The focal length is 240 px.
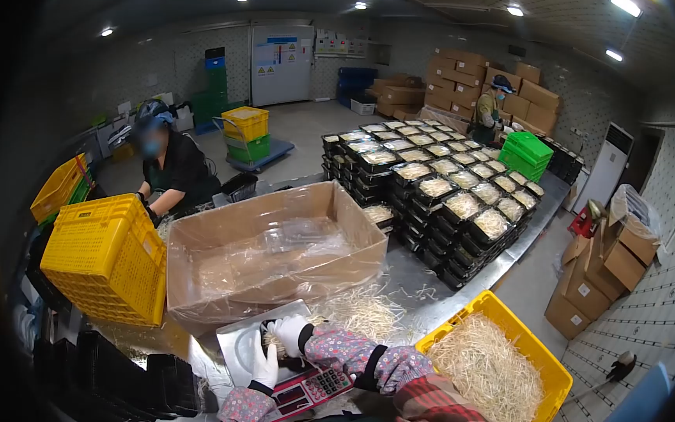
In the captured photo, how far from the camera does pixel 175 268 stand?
2.258 feet

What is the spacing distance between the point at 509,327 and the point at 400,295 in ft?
1.565

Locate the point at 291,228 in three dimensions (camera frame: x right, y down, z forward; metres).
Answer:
(-0.201, 0.077, 1.031)

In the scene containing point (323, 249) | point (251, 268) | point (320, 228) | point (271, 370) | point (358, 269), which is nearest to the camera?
point (271, 370)

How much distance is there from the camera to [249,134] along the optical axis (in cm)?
252.4

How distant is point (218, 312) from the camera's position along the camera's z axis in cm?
57.5

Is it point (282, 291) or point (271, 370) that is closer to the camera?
point (271, 370)

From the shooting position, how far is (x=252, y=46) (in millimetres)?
4580

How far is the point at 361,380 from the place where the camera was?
0.393m

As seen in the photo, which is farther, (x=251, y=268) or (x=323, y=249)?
(x=323, y=249)

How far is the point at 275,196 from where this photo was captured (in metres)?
0.976

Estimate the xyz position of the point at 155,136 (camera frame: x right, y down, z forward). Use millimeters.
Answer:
(-872, -339, 850)

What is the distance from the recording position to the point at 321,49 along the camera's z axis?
5589mm

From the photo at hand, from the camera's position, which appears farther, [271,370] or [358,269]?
[358,269]

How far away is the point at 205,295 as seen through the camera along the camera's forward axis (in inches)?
28.92

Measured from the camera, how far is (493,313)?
73.3 cm

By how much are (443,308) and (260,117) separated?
264.4cm

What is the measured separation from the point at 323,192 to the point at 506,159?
1.551m

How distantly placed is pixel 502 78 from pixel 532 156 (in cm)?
125.0

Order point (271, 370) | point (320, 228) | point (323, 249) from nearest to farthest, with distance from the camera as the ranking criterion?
point (271, 370) → point (323, 249) → point (320, 228)

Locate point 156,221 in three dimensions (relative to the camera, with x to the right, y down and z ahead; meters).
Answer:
(-0.833, 0.055, 0.867)

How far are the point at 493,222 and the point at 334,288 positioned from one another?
1.952ft

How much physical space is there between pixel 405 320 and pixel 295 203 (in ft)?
2.083
